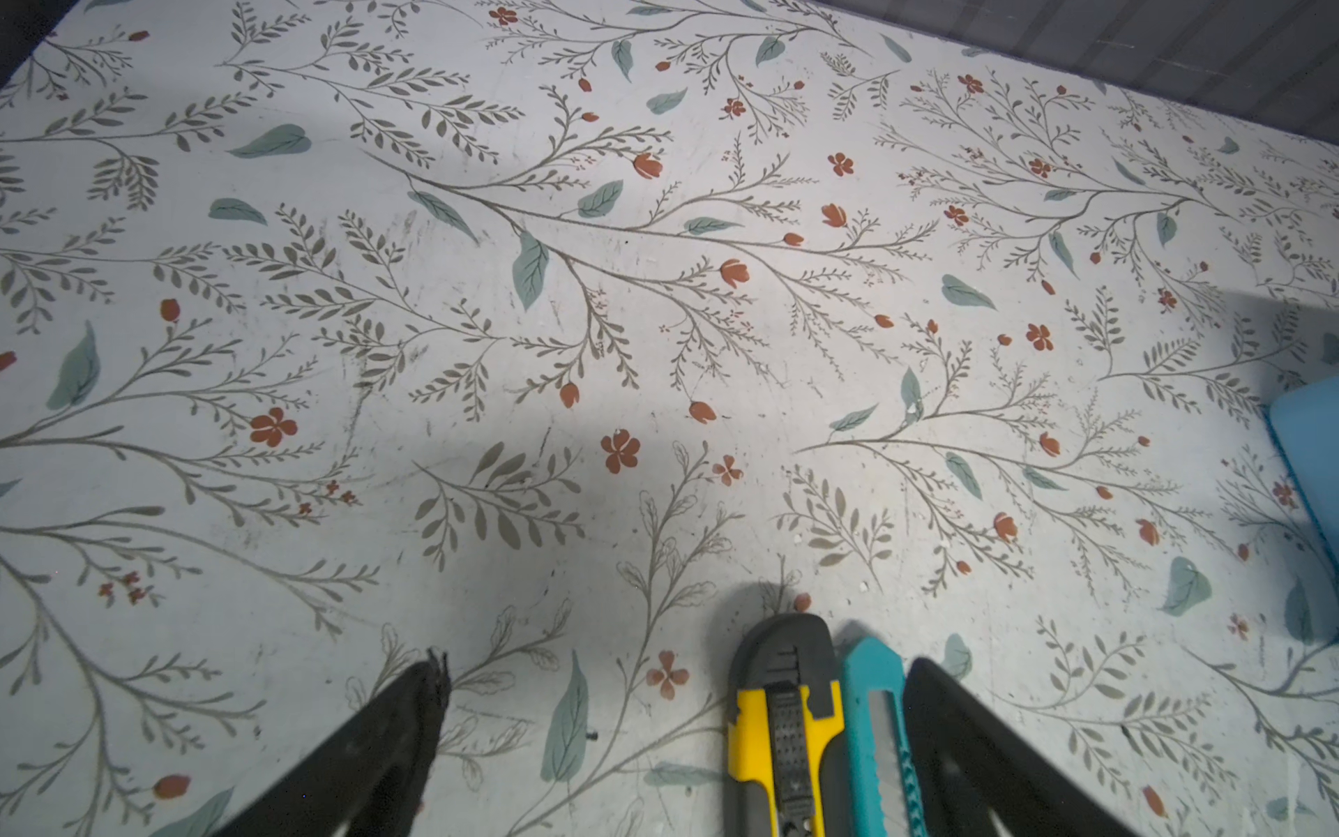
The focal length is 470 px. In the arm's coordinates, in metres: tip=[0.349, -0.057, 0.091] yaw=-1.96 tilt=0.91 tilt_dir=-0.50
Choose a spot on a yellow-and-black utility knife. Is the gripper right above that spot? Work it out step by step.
Yellow-and-black utility knife: pixel (787, 731)
Spot straight below the gripper: (632, 674)
Offset right in the picture ≈ 0.050 m
Offset up in the picture ≈ -0.015 m
Picture right, in the arm's axes = (cos(yaw), sin(yaw)) = (cos(-1.96), sin(-1.96)) = (-0.379, -0.925)
Picture up, in the arm's axes = (-sin(yaw), cos(yaw)) = (0.925, -0.379)
Move = offset right × picture right + offset up × picture up = 0.050 × (-0.379, -0.925) + (-0.015) × (0.925, -0.379) = (-0.033, -0.041) m
Target = tip + move = (0.349, -0.057) + (-0.033, -0.041) = (0.316, -0.098) m
Length of the move = √((-0.033)² + (-0.041)²) = 0.053 m
Lined up (within 0.02 m)? 0.053 ≥ 0.02, so no
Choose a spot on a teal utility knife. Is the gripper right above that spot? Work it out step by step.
Teal utility knife: pixel (872, 724)
Spot straight below the gripper: (632, 674)
Offset right in the picture ≈ 0.089 m
Offset up in the picture ≈ -0.016 m
Picture right, in the arm's axes = (cos(yaw), sin(yaw)) = (cos(-1.96), sin(-1.96)) = (-0.379, -0.925)
Picture up, in the arm's axes = (-sin(yaw), cos(yaw)) = (0.925, -0.379)
Move = offset right × picture right + offset up × picture up = 0.089 × (-0.379, -0.925) + (-0.016) × (0.925, -0.379) = (-0.049, -0.076) m
Target = tip + move = (0.349, -0.057) + (-0.049, -0.076) = (0.300, -0.133) m
Length of the move = √((-0.049)² + (-0.076)²) = 0.090 m
Lined up (within 0.02 m)? 0.090 ≥ 0.02, so no
